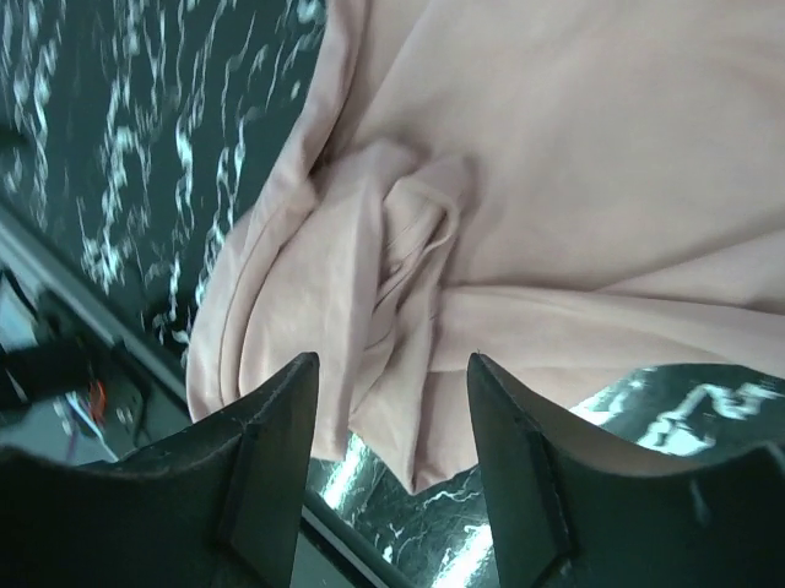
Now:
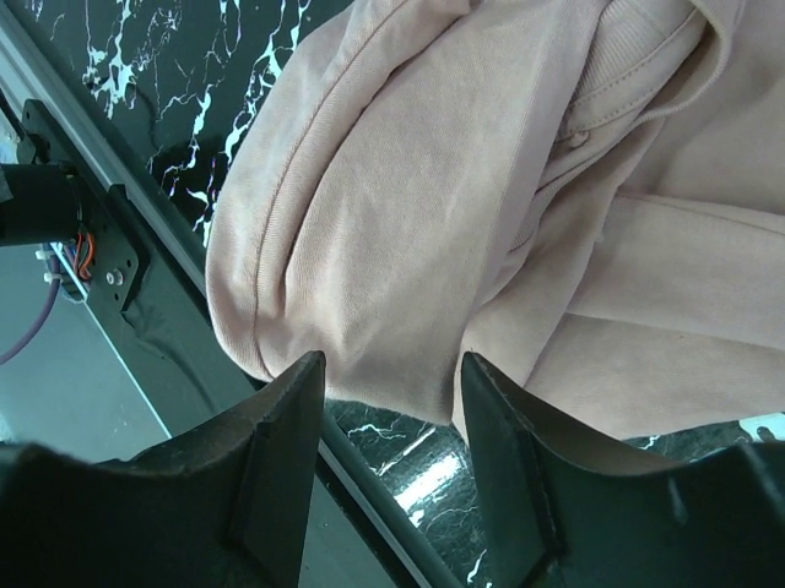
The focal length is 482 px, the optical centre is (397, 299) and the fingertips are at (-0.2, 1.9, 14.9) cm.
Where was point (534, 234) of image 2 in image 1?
[393, 327]
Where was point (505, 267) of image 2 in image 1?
[379, 353]
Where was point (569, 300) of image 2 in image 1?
[427, 364]
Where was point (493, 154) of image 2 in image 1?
[342, 287]
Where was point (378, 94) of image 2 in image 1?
[273, 263]
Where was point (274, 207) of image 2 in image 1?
[223, 344]
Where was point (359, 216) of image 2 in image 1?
[276, 337]
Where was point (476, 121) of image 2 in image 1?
[331, 267]
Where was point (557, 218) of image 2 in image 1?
[407, 313]
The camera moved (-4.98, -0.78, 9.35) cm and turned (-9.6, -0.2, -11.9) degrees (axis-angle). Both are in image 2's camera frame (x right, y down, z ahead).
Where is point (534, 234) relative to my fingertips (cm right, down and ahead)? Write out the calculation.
Same point in image 1: (393, 327)
Lens distortion: small
Without the rotation = (393, 327) rotated by (9.6, 0.2, 11.9) degrees = (397, 245)
Disparity in x = 397 − 534 = -137 px
Pixels from centre = 397 − 397 = 0 px
Depth = (focal length × move right − pixels from centre × move ahead) / disparity = (482 × (-4.98) − 0 × 9.35) / (-137) = (-2400.36 − 0) / (-137) = -2400.36 / (-137) = 17.5 cm
Right of the camera = (x − centre x) × depth / focal length = (534 − 397) × 17.5 / 482 = 5.0 cm
Down from the camera = (y − centre y) × depth / focal length = (234 − 299) × 17.5 / 482 = -2.4 cm
Offset = (right, down, depth) − fingertips = (5.0, -2.4, 17.5) − (-0.2, 1.9, 14.9) = (5.2, -4.3, 2.6) cm
Between the fingers? no
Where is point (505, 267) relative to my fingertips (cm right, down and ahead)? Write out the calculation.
Same point in image 1: (379, 353)
Lens distortion: small
Without the rotation = (379, 353) rotated by (9.6, 0.2, 11.9) degrees = (378, 268)
Disparity in x = 378 − 505 = -127 px
Pixels from centre = 378 − 397 = -19 px
Depth = (focal length × move right − pixels from centre × move ahead) / disparity = (482 × (-4.98) − (-19) × 9.35) / (-127) = (-2400.36 − (-177.65)) / (-127) = -2222.71 / (-127) = 17.5 cm
Right of the camera = (x − centre x) × depth / focal length = (505 − 397) × 17.5 / 482 = 3.9 cm
Down from the camera = (y − centre y) × depth / focal length = (267 − 299) × 17.5 / 482 = -1.2 cm
Offset = (right, down, depth) − fingertips = (3.9, -1.2, 17.5) − (-0.2, 1.9, 14.9) = (4.1, -3.1, 2.6) cm
Between the fingers? no
